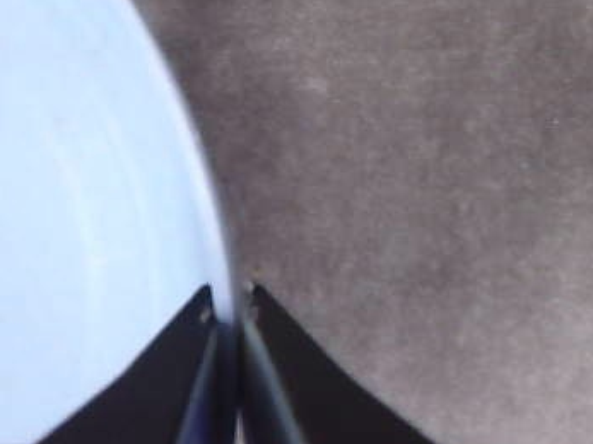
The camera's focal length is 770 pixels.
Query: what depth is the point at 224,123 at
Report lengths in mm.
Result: Roughly 306 mm
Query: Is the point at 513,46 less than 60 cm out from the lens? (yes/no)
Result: Yes
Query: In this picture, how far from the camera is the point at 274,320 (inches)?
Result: Roughly 4.6 in
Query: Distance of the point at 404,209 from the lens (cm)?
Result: Roughly 27.3 cm
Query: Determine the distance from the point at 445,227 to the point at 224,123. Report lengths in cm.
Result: Roughly 9.7 cm
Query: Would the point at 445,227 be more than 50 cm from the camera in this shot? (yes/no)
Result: No
